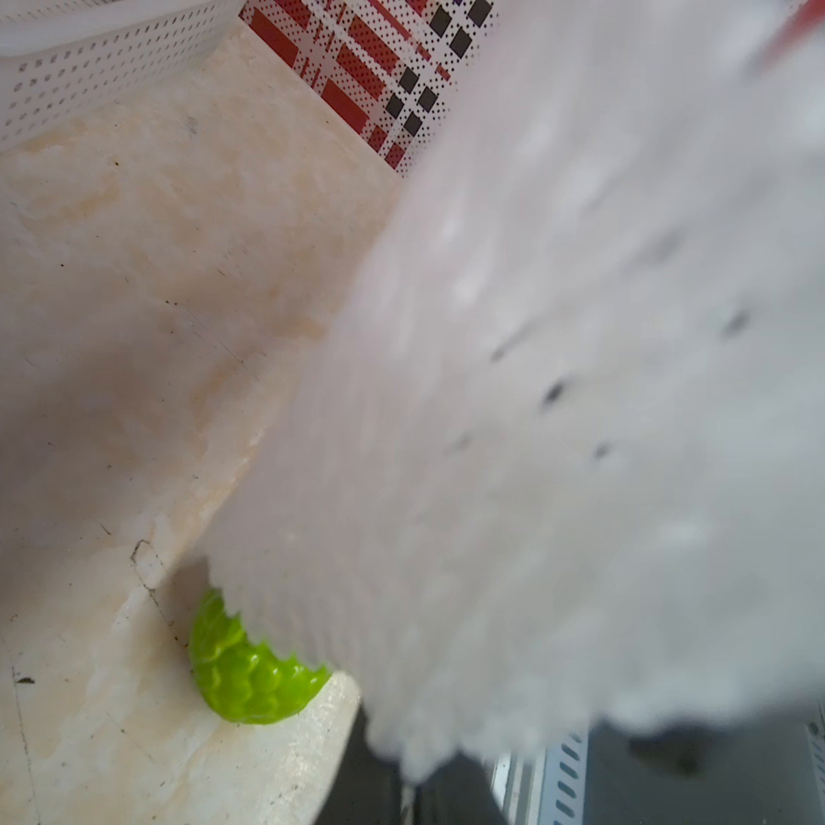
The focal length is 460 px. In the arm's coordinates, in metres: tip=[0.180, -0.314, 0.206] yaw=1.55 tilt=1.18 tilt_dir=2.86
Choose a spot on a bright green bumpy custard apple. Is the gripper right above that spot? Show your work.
Bright green bumpy custard apple: pixel (258, 689)
Spot straight below the gripper: (197, 729)
Offset right in the picture ≈ 0.012 m
Offset up in the picture ≈ 0.011 m
Picture right, in the arm's axes = (cos(yaw), sin(yaw)) = (cos(1.55), sin(1.55)) = (0.021, 1.000)
Picture up, in the arm's axes = (-sin(yaw), cos(yaw)) = (-1.000, 0.021)
Move = offset right · picture right + offset up · picture up = 0.012 · (0.021, 1.000) + 0.011 · (-1.000, 0.021) = (-0.011, 0.012) m
New position = tip + move = (0.180, -0.314) + (-0.011, 0.012) = (0.169, -0.302) m
Distance to move = √((-0.011)² + 0.012²) = 0.016 m
Lined up (within 0.02 m)? 0.016 < 0.02, so yes
